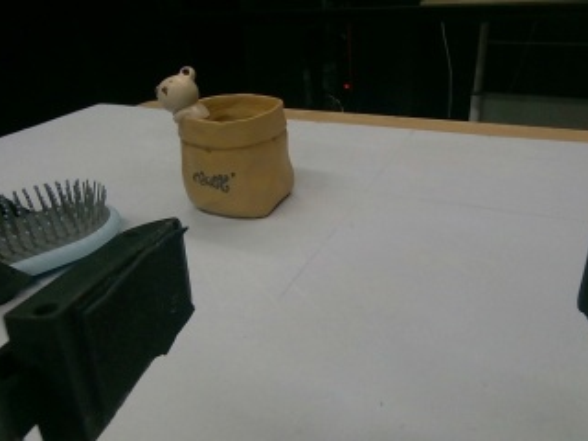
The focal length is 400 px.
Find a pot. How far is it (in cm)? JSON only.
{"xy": [236, 157], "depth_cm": 27.5}
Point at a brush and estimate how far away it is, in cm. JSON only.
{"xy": [45, 225], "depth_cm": 26.1}
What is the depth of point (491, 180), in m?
0.334
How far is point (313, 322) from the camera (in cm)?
21.0
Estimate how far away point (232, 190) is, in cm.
28.7
